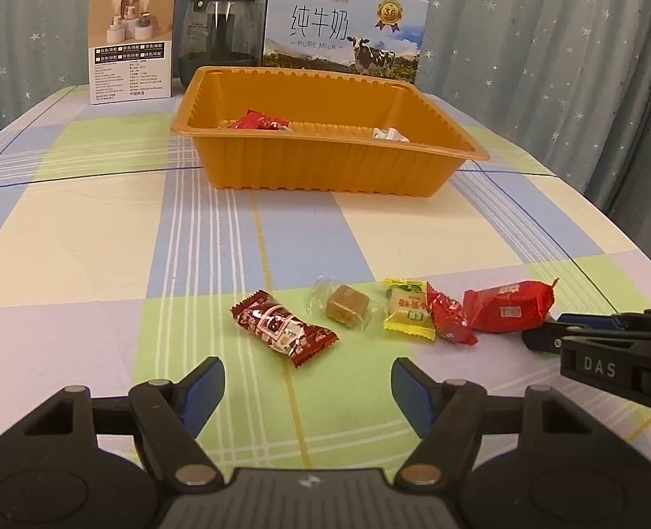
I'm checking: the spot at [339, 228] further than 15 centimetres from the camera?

Yes.

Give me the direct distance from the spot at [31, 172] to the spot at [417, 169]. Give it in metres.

Around 0.388 metres.

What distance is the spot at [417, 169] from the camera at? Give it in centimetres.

Around 32.9 centimetres.

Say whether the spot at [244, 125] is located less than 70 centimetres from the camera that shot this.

Yes.

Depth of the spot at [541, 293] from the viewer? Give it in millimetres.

Around 207 millimetres.

